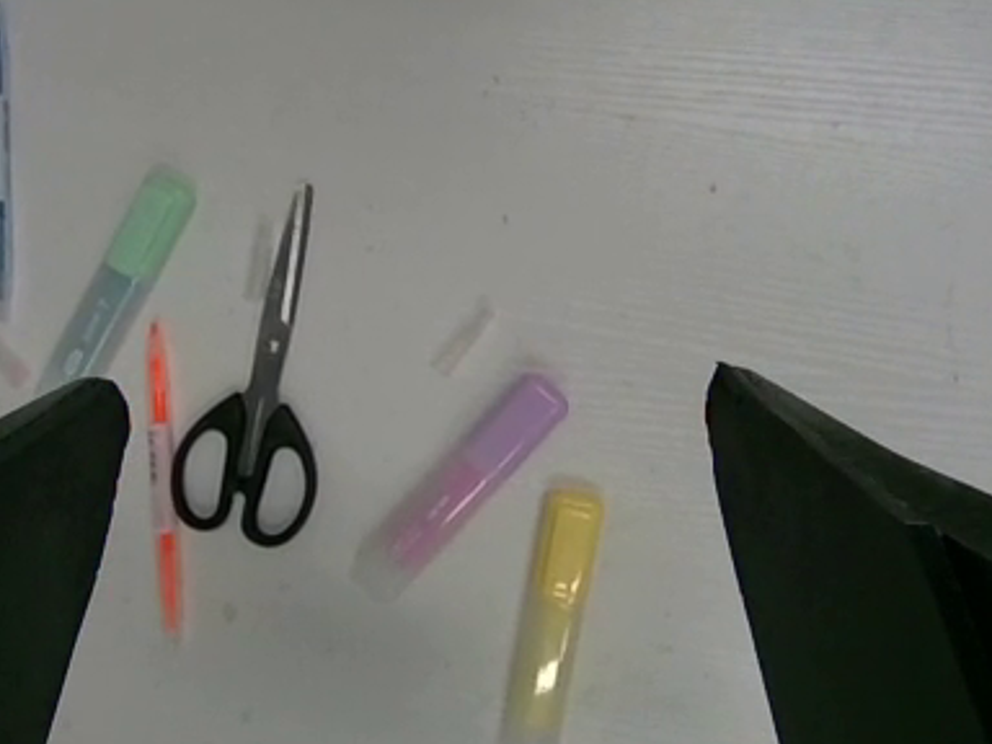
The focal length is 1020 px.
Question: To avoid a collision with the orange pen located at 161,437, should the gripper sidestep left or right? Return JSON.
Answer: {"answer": "right"}

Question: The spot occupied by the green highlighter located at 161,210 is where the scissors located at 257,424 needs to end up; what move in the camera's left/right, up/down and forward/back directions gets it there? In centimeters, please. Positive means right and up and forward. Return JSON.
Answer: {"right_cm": -4.0, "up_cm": 9.3, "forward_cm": -0.4}

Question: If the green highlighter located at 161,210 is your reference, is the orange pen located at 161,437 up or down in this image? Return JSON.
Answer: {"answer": "down"}

